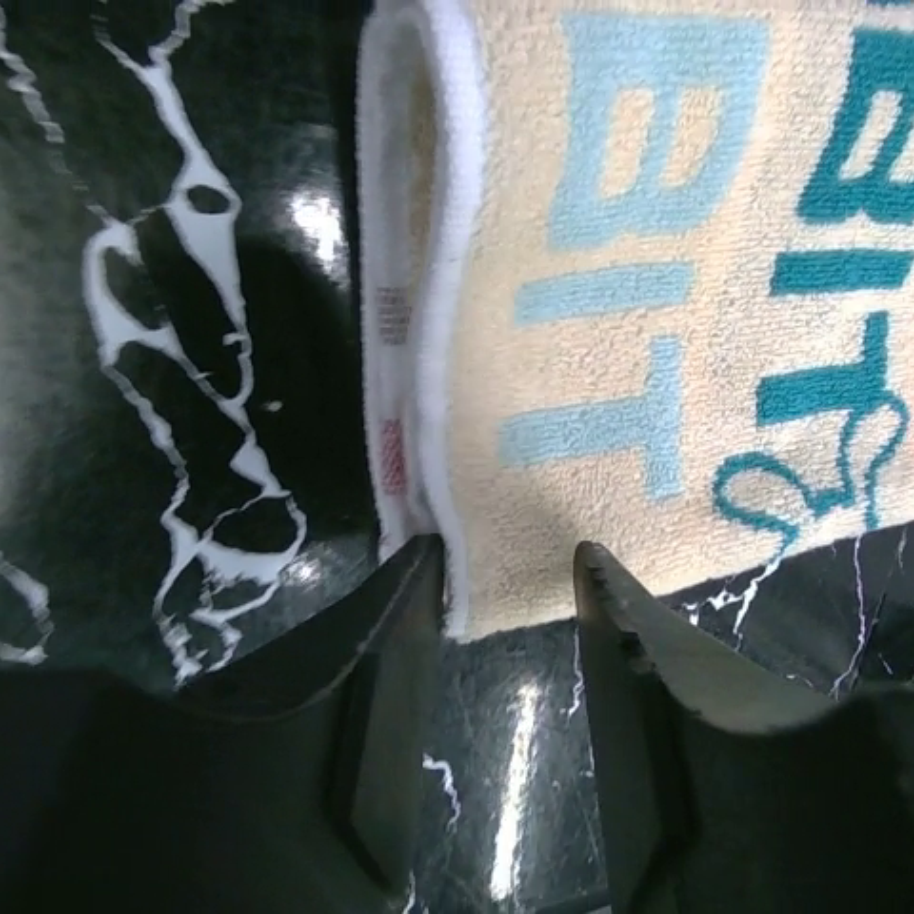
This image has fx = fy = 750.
Input: How far in the gripper's pointing direction does the towel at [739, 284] lie beyond the fingertips? Report lengths in meters. A rough figure will do. Answer in JSON.
Output: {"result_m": 0.04}
Input: Does the towel sit on the left-hand side of the gripper in this picture? Answer in JSON.
Output: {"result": false}
